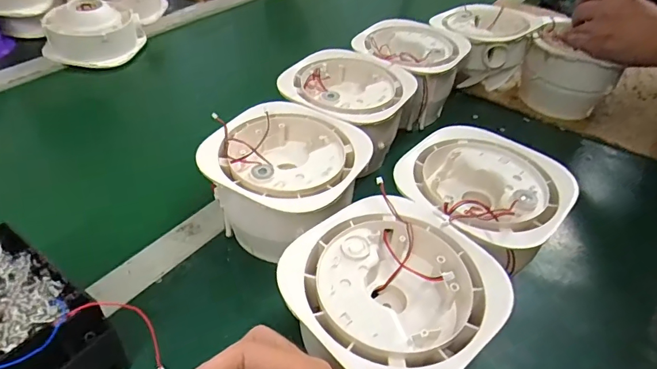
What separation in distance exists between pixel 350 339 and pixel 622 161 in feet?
1.599

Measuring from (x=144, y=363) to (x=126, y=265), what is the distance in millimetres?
108

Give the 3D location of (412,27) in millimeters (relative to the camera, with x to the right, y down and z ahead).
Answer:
(121, -227, 645)

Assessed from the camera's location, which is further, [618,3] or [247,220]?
[618,3]

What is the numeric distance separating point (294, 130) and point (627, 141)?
51.7 cm

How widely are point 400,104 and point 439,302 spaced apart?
23.3cm

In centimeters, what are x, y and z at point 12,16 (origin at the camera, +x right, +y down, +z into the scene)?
(-51.1, -27.1, 72.0)

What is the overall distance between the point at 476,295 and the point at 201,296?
231mm

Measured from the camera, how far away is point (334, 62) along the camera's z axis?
0.543 m

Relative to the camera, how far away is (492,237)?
0.337 meters

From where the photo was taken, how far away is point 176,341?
35.6 centimetres

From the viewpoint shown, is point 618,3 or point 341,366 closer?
point 341,366

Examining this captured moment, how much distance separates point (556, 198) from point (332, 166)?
19.4cm

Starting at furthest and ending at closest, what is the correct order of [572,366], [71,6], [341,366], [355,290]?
1. [71,6]
2. [572,366]
3. [355,290]
4. [341,366]

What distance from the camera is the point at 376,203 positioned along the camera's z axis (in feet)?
1.195

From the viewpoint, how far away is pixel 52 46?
27.71 inches

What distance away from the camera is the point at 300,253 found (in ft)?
1.043

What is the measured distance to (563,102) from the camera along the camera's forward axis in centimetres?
70.3

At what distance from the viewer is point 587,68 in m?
0.622

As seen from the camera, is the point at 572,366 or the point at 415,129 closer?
the point at 572,366

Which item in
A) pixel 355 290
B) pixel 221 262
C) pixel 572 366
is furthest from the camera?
pixel 221 262

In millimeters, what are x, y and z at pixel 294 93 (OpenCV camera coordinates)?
(-37, -99, 483)

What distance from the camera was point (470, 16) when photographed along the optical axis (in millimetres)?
714
